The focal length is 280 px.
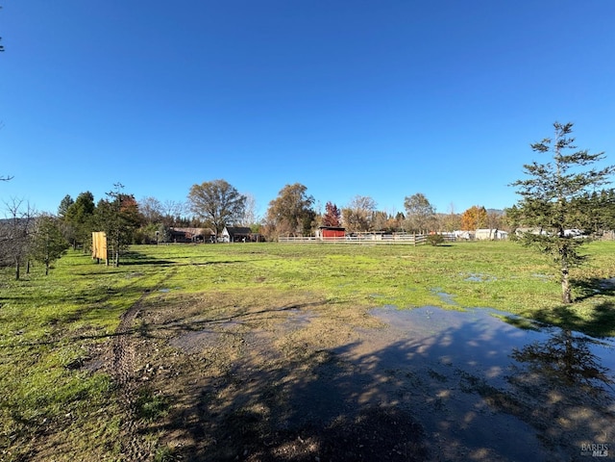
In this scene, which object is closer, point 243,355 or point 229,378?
point 229,378

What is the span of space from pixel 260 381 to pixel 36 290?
462 inches

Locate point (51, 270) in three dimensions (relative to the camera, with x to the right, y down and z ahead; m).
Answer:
(-15.53, 2.42, 17.09)

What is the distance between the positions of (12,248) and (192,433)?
9735 mm

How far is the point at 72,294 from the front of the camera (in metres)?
10.4

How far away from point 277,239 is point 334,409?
213 ft

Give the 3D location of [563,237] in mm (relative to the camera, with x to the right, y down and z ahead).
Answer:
(7138, 174, 7855)

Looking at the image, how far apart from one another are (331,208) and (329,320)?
236ft

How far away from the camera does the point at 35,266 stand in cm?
1953

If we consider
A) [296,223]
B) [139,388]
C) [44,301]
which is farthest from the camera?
[296,223]

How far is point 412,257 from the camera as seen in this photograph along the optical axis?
74.4ft

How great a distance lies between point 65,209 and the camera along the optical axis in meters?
58.2

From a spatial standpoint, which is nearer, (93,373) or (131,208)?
(93,373)

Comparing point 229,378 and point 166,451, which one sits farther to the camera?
point 229,378

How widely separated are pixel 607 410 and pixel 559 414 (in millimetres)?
696

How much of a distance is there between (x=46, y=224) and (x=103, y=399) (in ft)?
57.4

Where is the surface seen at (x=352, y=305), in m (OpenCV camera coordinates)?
(1.38, 2.31, 8.73)

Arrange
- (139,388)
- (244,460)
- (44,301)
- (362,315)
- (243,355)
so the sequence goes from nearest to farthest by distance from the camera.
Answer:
(244,460) → (139,388) → (243,355) → (362,315) → (44,301)

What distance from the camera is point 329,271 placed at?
52.4 ft

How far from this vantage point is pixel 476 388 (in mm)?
4121

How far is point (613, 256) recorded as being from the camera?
68.1 ft

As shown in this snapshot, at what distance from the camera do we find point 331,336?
6.23 m

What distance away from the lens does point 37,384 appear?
4164 mm
